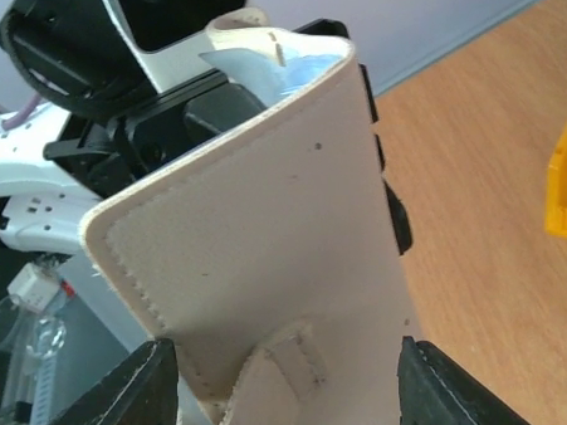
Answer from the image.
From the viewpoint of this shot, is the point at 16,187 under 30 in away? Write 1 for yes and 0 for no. 1
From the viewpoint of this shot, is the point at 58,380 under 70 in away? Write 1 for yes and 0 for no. 1
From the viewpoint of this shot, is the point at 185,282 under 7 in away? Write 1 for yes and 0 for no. 1
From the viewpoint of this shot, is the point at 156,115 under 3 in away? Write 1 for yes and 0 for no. 0
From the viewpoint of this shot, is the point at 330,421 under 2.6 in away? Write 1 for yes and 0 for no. 0
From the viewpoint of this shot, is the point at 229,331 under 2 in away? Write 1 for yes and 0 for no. 0
